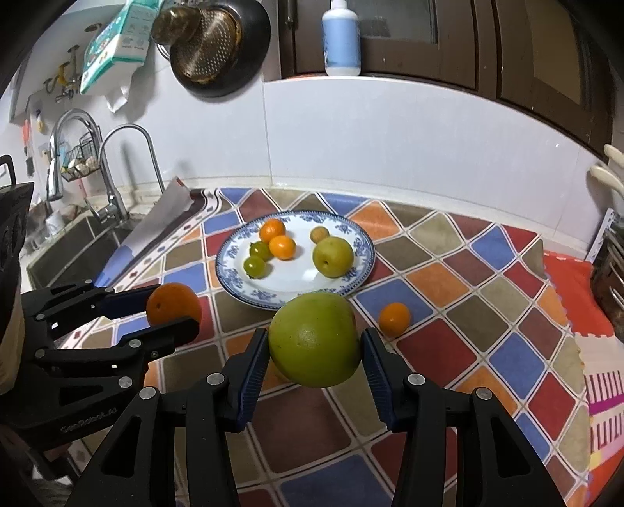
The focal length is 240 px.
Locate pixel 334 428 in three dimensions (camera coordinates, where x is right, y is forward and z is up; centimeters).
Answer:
(1.5, 16.3, -13.0)

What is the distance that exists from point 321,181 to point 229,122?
21.9 cm

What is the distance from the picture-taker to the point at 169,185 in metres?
0.421

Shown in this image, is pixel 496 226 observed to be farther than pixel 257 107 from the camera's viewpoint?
No

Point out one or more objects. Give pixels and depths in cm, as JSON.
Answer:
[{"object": "big green fruit", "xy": [314, 339], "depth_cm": 9.7}, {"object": "white backsplash wall", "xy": [390, 136], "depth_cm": 32.6}, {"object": "plate", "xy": [233, 284], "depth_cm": 28.0}]

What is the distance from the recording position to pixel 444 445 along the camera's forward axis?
0.144 feet

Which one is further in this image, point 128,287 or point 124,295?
point 128,287

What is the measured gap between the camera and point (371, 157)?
1.180 feet

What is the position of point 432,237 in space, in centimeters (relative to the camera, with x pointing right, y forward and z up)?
(18.9, 35.4, 5.0)

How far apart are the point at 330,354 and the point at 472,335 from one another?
212 mm

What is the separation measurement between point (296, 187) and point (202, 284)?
243 millimetres

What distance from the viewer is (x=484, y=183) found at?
0.314 m

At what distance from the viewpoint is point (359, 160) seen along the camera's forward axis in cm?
37.0

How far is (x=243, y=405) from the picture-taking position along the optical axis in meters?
0.068

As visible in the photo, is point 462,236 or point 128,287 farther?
point 462,236

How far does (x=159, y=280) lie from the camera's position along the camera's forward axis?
30.7cm

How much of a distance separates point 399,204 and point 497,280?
198mm

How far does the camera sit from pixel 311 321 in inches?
3.95
